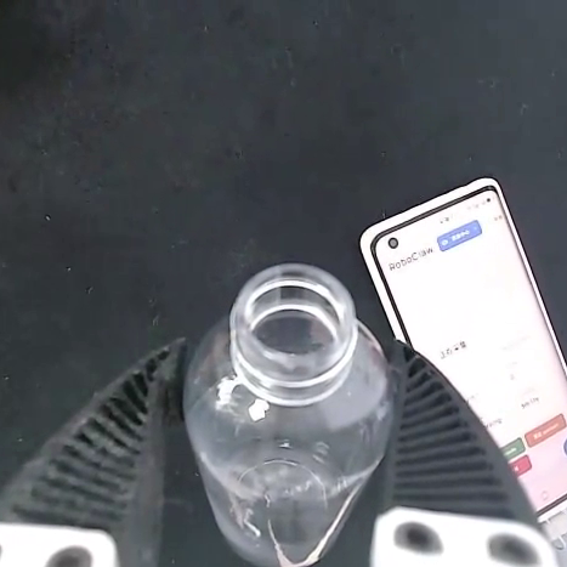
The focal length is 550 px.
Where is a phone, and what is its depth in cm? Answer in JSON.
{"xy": [447, 261], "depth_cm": 25.3}
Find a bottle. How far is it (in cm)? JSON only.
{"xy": [287, 391], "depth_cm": 10.7}
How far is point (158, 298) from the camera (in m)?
0.228
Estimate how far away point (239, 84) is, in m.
0.237
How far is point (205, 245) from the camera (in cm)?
23.3
